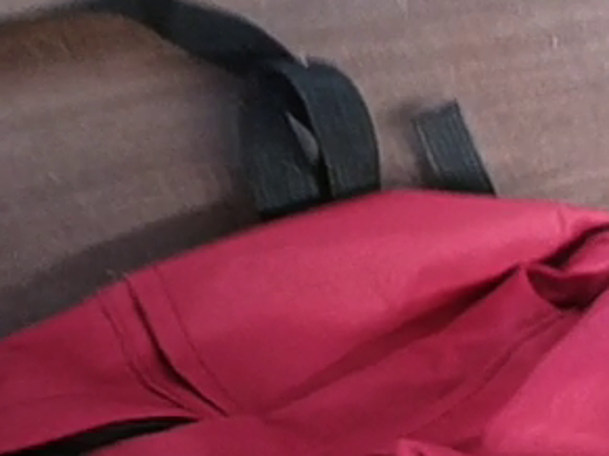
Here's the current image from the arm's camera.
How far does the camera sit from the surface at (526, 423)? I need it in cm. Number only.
18.1
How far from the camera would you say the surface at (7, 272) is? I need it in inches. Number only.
9.5
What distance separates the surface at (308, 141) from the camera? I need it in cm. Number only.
25.5
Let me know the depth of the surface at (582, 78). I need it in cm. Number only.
37.5
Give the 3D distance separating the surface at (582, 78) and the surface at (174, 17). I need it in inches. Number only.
9.1
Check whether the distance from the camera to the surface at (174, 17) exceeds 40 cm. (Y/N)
N
